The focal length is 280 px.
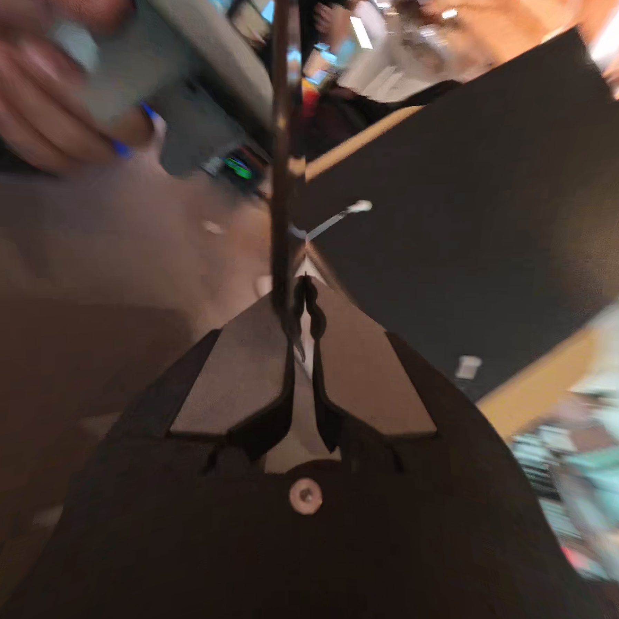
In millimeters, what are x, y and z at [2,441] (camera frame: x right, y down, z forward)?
(-141, 60, 126)

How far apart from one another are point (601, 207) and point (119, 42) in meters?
0.444

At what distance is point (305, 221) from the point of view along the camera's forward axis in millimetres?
281

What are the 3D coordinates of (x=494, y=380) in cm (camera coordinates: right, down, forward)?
(18.1, 6.9, 28.0)

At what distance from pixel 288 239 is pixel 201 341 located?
0.043 m

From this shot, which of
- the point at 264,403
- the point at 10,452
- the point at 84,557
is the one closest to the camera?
the point at 84,557

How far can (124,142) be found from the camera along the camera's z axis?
147mm

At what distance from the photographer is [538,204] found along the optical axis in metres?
0.301

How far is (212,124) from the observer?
0.481ft

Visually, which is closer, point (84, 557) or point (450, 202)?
point (84, 557)

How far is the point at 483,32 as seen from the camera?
404.4 centimetres

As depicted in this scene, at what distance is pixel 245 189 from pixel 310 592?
50.7cm

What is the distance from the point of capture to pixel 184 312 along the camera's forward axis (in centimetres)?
24.5

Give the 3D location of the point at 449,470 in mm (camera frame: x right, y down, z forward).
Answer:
(29, 33, 59)

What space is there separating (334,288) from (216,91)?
178 millimetres

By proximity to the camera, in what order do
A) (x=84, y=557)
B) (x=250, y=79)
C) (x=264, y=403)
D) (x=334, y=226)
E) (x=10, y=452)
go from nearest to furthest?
(x=84, y=557) < (x=264, y=403) < (x=250, y=79) < (x=10, y=452) < (x=334, y=226)

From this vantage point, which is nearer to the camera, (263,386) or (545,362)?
(263,386)

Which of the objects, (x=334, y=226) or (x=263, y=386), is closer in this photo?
(x=263, y=386)

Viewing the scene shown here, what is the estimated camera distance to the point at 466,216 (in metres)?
0.291

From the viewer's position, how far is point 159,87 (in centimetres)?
10.1

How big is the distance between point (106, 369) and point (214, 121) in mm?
161

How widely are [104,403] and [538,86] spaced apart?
1.697ft

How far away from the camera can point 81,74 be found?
0.118 meters
